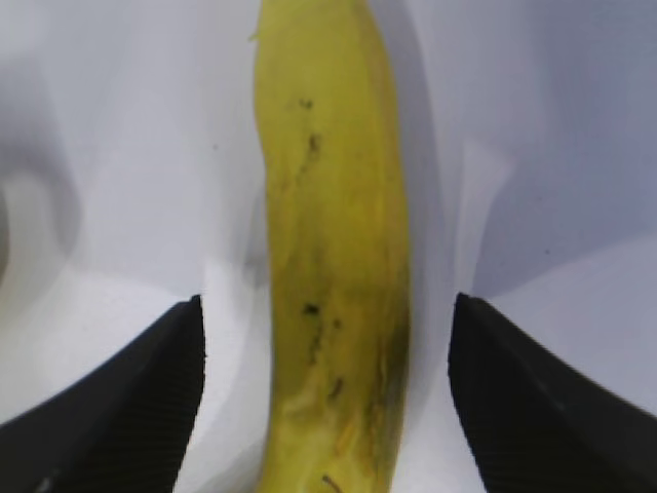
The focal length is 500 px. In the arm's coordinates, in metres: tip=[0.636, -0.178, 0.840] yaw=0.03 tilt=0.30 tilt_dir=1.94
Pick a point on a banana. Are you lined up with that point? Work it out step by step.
Banana: at (334, 258)
Spot straight below the gripper: (325, 333)
Offset right in the picture ≈ 0.003 m
Offset up in the picture ≈ 0.021 m
Picture right, in the arm's axes = (cos(yaw), sin(yaw)) = (cos(0.03), sin(0.03)) = (1.000, 0.030)
Picture up, in the arm's axes = (-sin(yaw), cos(yaw)) = (-0.030, 1.000)
Move = offset right × picture right + offset up × picture up = 0.003 × (1.000, 0.030) + 0.021 × (-0.030, 1.000) = (0.002, 0.021) m
Goal = tip + move = (0.636, -0.178) + (0.002, 0.021) = (0.638, -0.157) m
Length of the move = √(0.002² + 0.021²) = 0.021 m
Lined up (within 0.02 m)? 0.021 ≥ 0.02, so no
